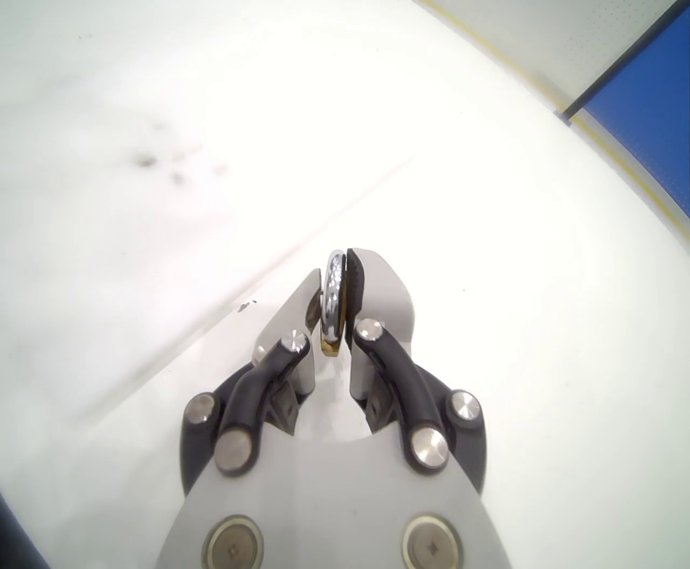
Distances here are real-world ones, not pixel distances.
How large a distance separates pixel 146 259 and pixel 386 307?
0.143 m

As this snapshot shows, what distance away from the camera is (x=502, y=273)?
0.207m

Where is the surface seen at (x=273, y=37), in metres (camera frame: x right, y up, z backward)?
(-0.065, 0.243, -0.251)

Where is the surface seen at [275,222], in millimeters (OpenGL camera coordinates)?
(-43, 36, -176)

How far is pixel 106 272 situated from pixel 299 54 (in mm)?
262

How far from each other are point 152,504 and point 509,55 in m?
2.438

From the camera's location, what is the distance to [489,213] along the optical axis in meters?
0.228

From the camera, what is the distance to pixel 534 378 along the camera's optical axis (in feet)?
0.590

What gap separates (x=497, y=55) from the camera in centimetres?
160.4

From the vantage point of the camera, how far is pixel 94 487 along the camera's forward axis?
109 mm

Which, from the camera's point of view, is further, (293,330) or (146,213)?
(146,213)

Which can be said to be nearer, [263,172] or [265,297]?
[265,297]

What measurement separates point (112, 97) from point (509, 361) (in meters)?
0.354

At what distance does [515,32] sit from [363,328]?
2.328 m

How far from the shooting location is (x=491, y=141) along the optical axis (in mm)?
268

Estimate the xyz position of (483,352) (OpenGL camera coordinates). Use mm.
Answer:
(102, -53, -178)

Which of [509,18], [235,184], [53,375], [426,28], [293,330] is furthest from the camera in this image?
[509,18]

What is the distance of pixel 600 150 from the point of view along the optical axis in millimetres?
1488

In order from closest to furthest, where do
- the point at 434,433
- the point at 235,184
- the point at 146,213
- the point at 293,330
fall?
the point at 434,433, the point at 293,330, the point at 146,213, the point at 235,184

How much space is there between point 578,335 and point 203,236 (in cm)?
29.6

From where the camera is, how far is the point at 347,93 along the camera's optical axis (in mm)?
243

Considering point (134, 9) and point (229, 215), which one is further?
point (134, 9)

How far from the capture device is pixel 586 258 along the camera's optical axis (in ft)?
0.782
